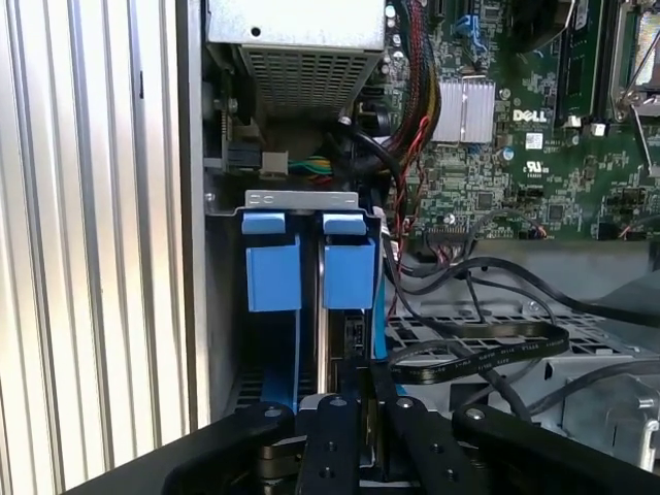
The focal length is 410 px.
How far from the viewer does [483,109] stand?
291mm

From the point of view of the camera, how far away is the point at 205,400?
0.16m

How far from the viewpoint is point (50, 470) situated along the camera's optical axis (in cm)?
32.0

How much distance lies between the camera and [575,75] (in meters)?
0.28

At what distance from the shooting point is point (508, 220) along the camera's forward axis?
31.2cm

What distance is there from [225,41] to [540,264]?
296mm

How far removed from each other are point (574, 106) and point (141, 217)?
12.73 inches

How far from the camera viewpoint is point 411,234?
30.5cm

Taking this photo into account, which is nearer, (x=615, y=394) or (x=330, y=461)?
(x=330, y=461)

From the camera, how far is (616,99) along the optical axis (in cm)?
30.5

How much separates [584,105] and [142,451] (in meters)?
0.42

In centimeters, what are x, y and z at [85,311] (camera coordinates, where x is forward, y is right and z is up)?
(30.8, -18.6, -4.5)

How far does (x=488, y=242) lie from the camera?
321mm

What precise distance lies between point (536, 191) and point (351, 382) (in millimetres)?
243

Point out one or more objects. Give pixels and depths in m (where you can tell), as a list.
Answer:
- flat black ribbon cable [485,356]
- disk [345,272]: 0.165 m

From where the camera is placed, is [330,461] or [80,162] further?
[80,162]

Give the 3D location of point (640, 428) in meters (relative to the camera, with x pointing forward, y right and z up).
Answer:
(0.188, 0.145, -0.082)

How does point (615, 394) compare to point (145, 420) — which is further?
point (145, 420)
